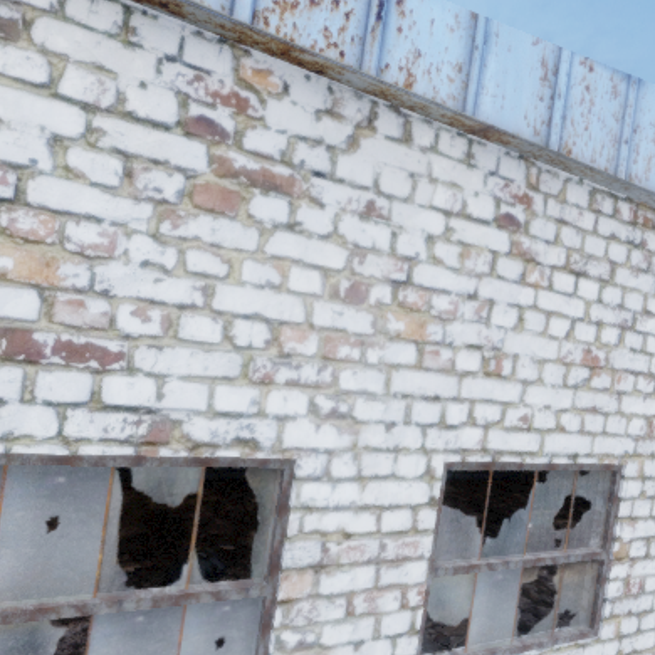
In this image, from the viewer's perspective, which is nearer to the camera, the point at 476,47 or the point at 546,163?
the point at 476,47

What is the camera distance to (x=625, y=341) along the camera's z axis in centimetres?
655

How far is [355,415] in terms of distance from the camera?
15.4 feet

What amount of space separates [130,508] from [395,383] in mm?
8528

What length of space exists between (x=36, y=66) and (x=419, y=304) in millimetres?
3473

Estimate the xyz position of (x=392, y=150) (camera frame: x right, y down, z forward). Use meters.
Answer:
(0.55, -1.54, 4.72)

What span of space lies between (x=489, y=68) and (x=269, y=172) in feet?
7.39

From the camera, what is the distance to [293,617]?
452 centimetres

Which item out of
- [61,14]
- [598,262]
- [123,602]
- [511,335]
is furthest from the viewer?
[598,262]

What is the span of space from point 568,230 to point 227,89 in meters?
3.93

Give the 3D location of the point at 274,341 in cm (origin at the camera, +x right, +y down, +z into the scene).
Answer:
(-43, 11, 427)

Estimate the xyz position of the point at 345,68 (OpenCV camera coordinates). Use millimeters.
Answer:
(125, -2000, 4156)

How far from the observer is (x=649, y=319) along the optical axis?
6.75 meters

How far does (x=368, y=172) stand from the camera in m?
4.61

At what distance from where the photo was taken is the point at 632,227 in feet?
21.2

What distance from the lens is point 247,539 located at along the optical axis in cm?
1050

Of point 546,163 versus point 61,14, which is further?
point 546,163

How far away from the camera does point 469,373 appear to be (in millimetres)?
5346

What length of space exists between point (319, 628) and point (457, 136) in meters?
4.59

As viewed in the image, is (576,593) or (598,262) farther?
(576,593)

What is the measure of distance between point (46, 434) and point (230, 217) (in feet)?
6.55

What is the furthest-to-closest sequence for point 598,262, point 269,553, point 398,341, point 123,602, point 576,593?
point 576,593 → point 598,262 → point 398,341 → point 269,553 → point 123,602

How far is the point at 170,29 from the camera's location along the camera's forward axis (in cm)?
372
